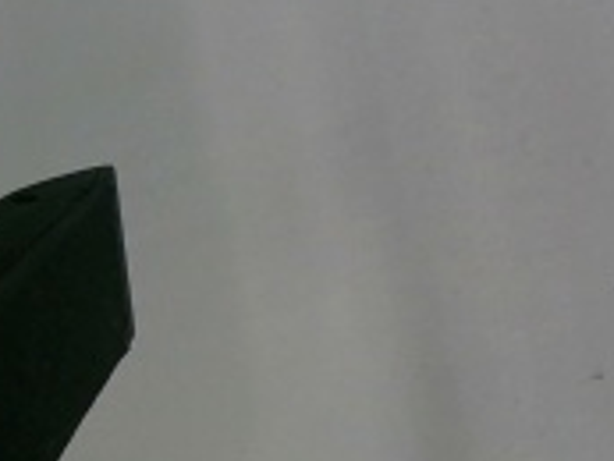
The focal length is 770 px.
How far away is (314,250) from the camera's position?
267mm

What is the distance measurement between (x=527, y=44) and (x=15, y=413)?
22.7cm

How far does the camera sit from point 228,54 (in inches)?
10.54

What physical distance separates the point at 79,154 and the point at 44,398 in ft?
0.661

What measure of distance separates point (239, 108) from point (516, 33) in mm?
101

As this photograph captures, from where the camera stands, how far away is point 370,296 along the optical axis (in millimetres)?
267

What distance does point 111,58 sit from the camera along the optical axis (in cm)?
27.0

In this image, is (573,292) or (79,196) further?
(573,292)

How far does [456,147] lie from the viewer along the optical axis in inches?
10.37

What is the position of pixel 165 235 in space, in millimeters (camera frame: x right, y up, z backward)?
(-47, -1, -271)

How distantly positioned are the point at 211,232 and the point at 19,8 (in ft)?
0.331

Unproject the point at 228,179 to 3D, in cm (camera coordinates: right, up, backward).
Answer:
(-2.6, 1.8, -26.9)

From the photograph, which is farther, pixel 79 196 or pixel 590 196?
pixel 590 196

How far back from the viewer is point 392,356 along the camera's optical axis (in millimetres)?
267

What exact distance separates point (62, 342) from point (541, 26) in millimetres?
222

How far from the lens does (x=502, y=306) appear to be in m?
0.264

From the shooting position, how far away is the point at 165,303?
0.889ft

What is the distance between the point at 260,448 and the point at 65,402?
0.193 meters

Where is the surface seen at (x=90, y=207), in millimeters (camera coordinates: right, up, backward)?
(-24, 3, -90)

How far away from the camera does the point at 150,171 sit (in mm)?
270

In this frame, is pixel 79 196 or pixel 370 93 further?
pixel 370 93
